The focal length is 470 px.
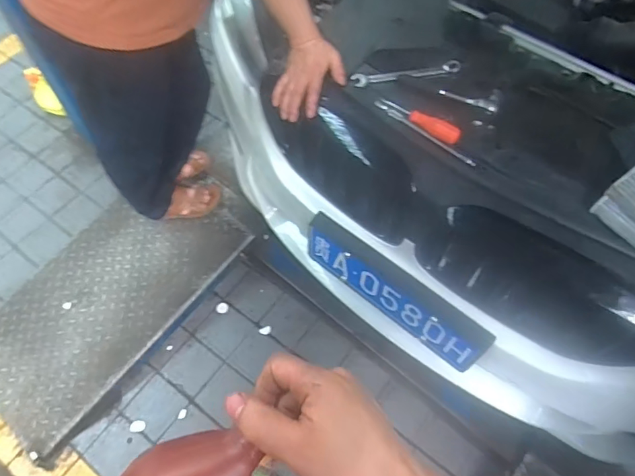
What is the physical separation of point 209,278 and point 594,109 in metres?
1.154

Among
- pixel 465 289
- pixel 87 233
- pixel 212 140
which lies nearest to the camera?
pixel 465 289

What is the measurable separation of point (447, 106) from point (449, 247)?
263 mm

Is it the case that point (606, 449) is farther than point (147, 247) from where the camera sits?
No

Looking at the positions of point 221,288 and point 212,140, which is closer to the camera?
point 221,288

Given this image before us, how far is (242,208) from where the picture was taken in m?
1.647

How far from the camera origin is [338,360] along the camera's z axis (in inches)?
62.11

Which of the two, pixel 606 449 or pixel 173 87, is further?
pixel 606 449

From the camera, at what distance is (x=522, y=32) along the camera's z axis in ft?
3.152

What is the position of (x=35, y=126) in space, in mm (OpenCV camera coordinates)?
(-1237, -488, 2068)

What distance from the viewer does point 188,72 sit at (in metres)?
1.163

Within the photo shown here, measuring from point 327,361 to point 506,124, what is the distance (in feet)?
3.364

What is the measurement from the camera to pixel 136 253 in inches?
63.40

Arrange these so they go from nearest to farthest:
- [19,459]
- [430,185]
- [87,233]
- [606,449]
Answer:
[430,185] < [606,449] < [19,459] < [87,233]

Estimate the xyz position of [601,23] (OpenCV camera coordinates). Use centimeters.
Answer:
(61.1, -46.1, 101.4)

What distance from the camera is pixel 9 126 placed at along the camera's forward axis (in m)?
2.043

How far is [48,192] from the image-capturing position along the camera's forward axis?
1872 millimetres

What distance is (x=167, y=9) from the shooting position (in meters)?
0.908

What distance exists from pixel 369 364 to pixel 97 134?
1046 millimetres

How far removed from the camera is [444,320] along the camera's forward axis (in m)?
0.955

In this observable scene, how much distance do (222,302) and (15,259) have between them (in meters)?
0.826

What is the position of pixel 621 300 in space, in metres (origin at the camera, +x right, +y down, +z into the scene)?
(0.467, 0.096, 0.726)

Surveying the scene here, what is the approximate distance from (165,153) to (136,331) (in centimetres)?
57.5
